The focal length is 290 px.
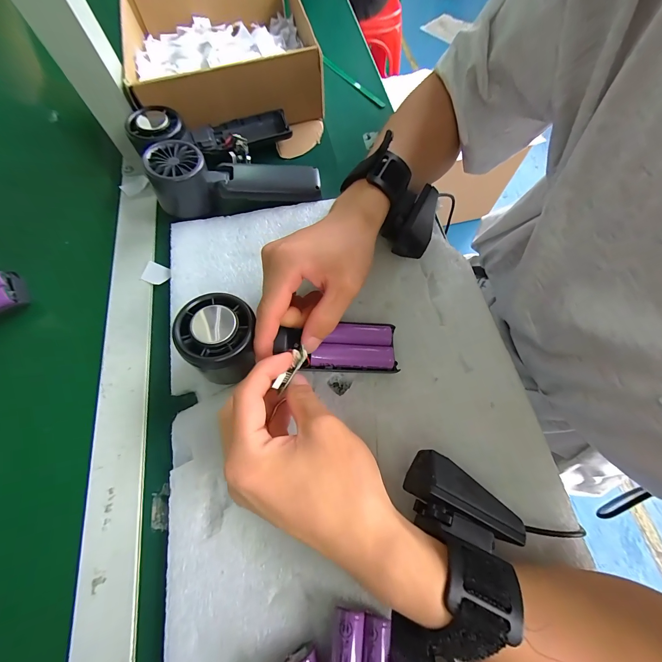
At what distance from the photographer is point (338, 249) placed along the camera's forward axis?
0.207 metres

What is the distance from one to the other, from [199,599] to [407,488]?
0.150 m

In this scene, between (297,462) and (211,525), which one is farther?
(211,525)

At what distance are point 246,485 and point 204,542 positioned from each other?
0.101 meters

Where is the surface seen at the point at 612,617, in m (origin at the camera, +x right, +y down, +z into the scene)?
(0.141, 0.143, 0.147)

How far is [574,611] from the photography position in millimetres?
144

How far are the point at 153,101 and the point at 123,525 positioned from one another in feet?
1.274

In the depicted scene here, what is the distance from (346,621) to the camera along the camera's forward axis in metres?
0.171

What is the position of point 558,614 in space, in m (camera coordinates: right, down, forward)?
(0.109, 0.135, 0.141)

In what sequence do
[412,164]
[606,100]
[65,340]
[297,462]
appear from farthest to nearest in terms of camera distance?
[65,340] > [412,164] > [606,100] > [297,462]

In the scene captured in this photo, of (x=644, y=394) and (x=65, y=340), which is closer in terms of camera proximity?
(x=644, y=394)

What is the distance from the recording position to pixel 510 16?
0.208 metres

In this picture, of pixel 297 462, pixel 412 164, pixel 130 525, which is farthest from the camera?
pixel 412 164

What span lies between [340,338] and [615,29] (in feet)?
0.815

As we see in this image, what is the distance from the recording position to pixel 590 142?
0.636 feet

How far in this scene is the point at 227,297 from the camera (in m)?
0.215

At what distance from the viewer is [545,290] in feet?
0.814

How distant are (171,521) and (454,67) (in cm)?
45.0

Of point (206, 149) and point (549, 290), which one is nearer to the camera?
point (549, 290)

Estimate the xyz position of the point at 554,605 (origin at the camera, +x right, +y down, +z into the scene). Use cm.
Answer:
(10.9, 13.4, 14.4)

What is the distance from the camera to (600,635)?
0.138m

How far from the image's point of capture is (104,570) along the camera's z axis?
20.5 centimetres

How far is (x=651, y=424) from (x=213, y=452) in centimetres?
30.1
